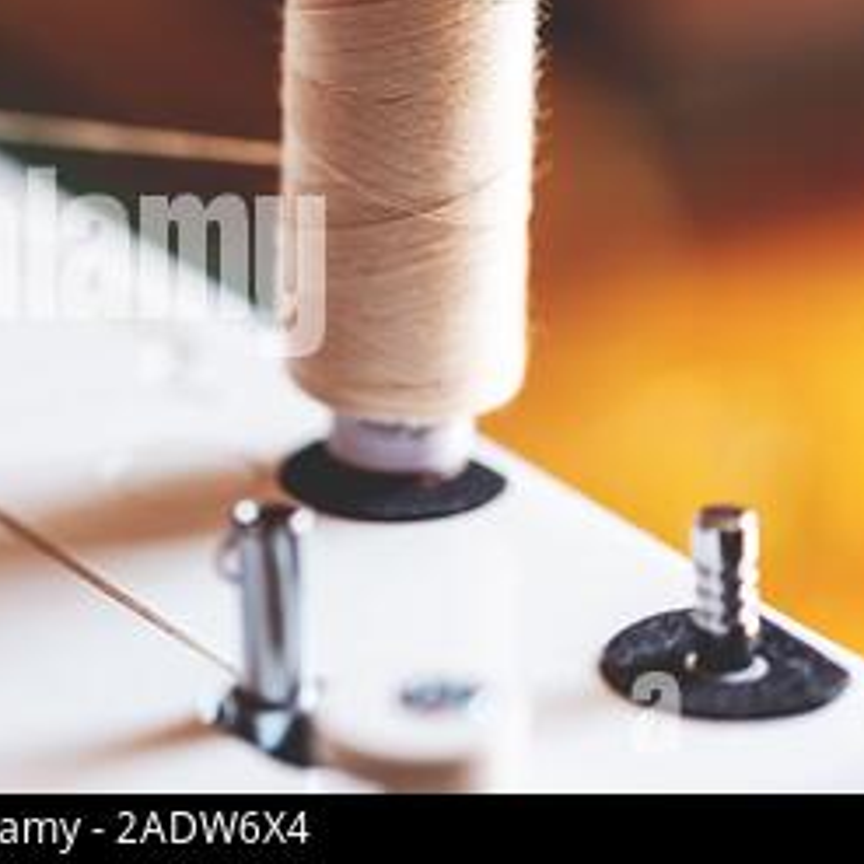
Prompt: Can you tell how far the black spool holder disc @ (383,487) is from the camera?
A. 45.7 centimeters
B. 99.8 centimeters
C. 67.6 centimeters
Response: A.

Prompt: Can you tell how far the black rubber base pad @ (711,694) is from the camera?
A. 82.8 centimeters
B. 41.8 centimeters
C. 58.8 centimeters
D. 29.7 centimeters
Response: B.

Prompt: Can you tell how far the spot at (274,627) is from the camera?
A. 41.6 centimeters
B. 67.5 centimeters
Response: A.

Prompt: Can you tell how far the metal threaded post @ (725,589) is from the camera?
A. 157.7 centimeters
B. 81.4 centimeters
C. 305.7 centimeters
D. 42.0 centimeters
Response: D.

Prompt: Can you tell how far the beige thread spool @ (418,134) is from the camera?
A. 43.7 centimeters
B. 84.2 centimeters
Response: A.

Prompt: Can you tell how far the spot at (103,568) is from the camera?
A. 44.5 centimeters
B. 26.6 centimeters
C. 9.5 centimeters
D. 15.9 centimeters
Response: A.

